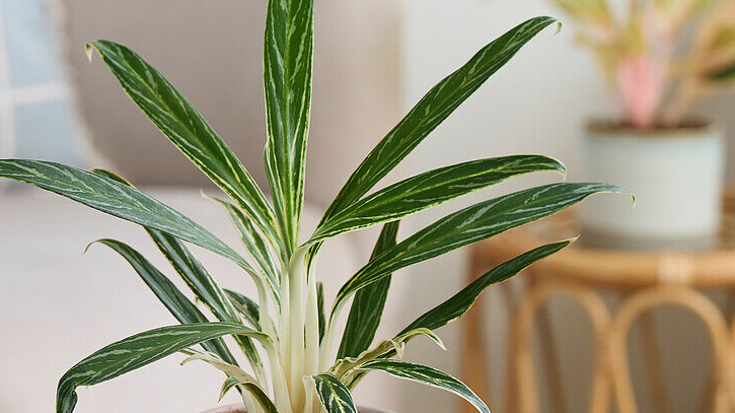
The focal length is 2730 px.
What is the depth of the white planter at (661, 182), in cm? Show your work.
Edge pixels: (582, 176), (723, 176)
Actual size ~ 13.2 cm
Size in the image = 723 - 582 = 141 px
Depth = focal length * actual size / size in the image = 2730 * 13.2 / 141 = 255.6 cm
